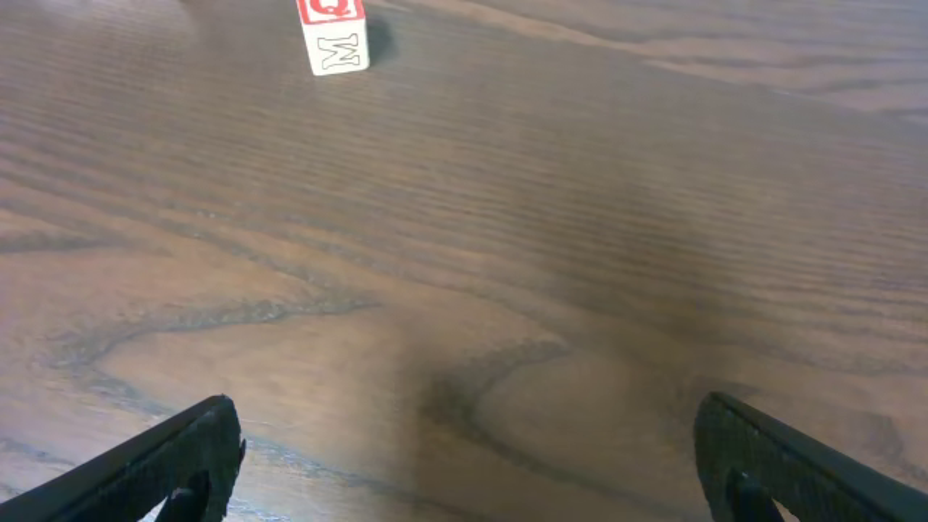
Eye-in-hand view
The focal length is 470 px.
The remaining forward travel before the fingers are even with the cube seen at [342, 48] is 19 cm.
The arm's lateral step to align the jaws with the cube seen at [342, 48] is 6 cm left.
Viewed through the wrist-mounted camera, the cube seen at [342, 48] is displaced vertically from the gripper's boresight by 7 cm up.
